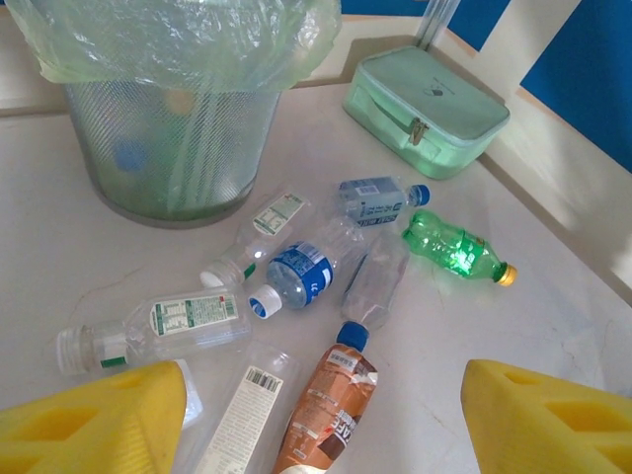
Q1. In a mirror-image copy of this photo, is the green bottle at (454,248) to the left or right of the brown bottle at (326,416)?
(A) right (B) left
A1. B

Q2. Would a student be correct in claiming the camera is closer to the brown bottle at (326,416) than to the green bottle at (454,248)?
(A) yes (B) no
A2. A

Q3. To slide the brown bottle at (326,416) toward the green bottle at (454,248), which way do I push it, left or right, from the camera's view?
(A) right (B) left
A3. A

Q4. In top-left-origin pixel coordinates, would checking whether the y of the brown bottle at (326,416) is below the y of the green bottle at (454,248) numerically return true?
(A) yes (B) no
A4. B

